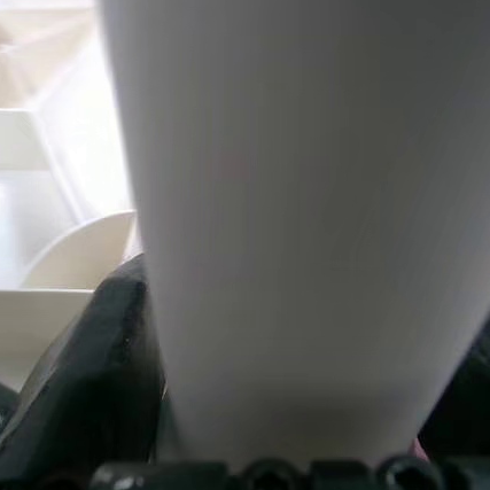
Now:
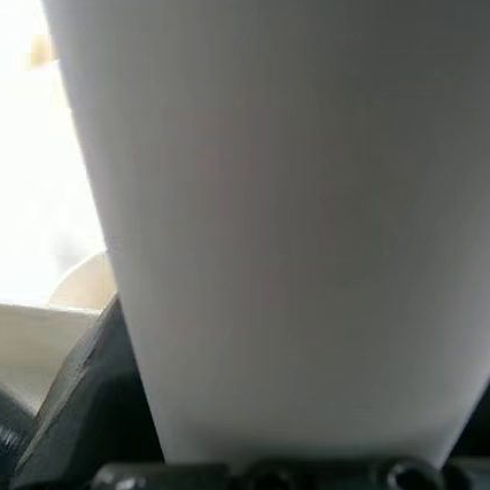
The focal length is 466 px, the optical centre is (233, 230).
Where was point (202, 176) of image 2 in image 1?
[285, 282]
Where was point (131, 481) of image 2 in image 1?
on the gripper
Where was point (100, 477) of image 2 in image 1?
on the gripper
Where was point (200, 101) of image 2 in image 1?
[290, 229]
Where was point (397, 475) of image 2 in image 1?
on the gripper
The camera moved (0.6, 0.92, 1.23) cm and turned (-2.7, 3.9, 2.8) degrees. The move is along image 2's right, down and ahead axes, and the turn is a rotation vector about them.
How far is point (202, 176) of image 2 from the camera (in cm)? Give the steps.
Same point in image 1: (285, 282)
Lens distortion: small
Without the rotation = (285, 282) rotated by (2.7, -3.9, -2.8) degrees = (255, 258)
Parallax in y = 258 - 176 = 82 px
Pixels from centre = 258 - 230 = 28 px
Depth = (focal length * move down - pixels from centre * move ahead) / parallax = (466 * 0.92 - 28 * 1.23) / 82 = (428.72 - 34.44) / 82 = 394.28 / 82 = 4.8 cm
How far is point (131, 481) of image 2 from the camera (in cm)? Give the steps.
Same point in image 1: it moves with the camera, so can't triangulate
Depth by eye: about 5.6 cm
